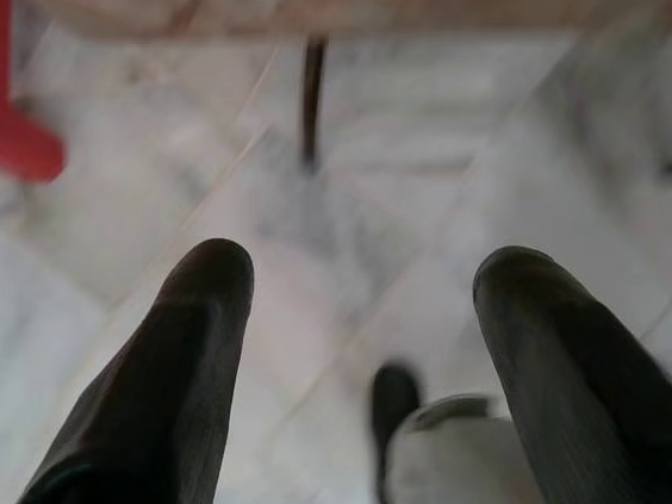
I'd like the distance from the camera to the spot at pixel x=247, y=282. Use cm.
~10.2 cm.
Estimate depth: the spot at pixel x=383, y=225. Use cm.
~64.7 cm.
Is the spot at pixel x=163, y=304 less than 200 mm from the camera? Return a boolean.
True
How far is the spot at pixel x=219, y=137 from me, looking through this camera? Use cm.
~67.0 cm.
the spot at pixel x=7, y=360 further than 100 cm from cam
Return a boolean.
False
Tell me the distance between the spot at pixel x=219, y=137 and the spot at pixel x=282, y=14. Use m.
~0.317 m.
